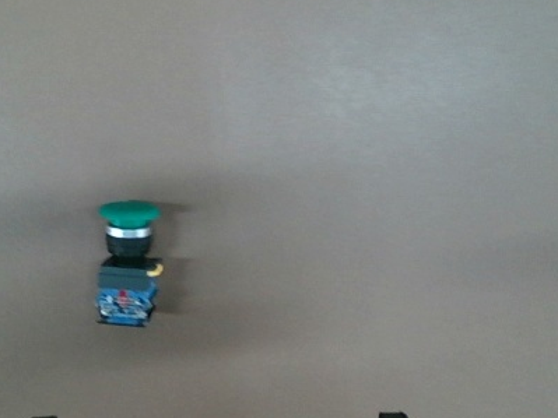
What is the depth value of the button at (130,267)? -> The estimated depth of the button at (130,267) from the camera is 0.342m.
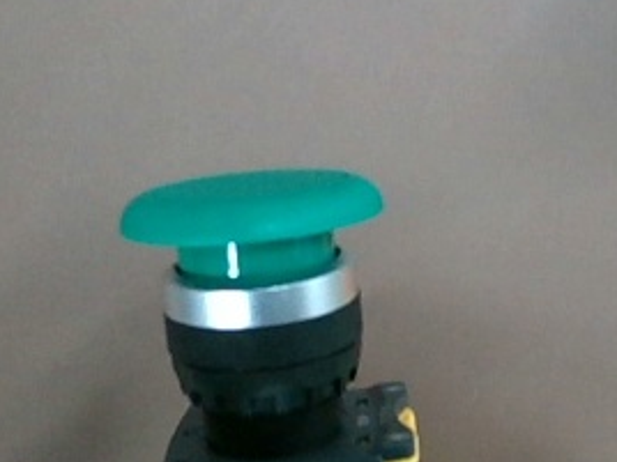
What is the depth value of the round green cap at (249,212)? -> The estimated depth of the round green cap at (249,212) from the camera is 0.123m.
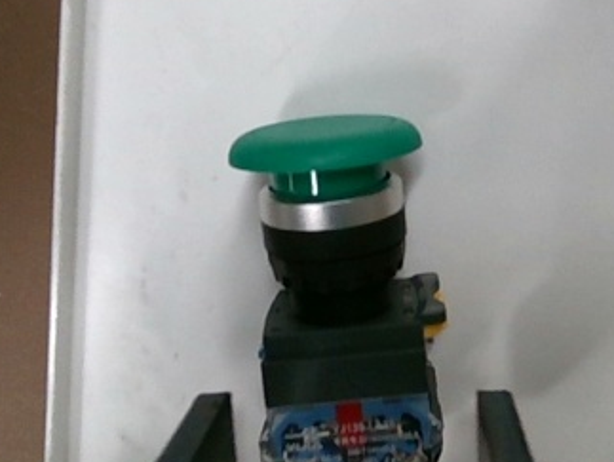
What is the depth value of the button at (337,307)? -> The estimated depth of the button at (337,307) from the camera is 0.180m.
